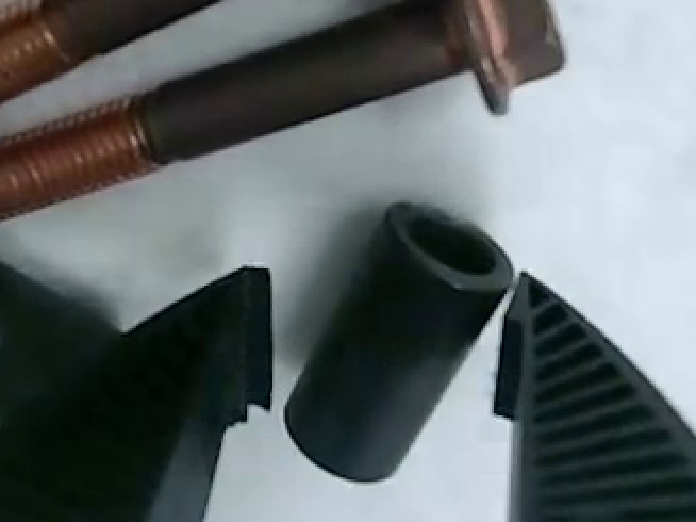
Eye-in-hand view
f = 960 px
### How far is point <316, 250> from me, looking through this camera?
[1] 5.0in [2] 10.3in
[1] 5.0in

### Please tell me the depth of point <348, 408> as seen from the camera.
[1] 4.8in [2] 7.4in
[1] 4.8in

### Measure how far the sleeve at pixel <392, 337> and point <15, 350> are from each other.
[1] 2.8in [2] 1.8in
[2] 1.8in

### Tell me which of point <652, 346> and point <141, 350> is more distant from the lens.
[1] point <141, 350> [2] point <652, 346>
[2] point <652, 346>

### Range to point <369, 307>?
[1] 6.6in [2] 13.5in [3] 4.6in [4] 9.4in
[3] 4.6in

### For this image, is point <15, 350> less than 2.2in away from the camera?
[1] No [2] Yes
[1] No

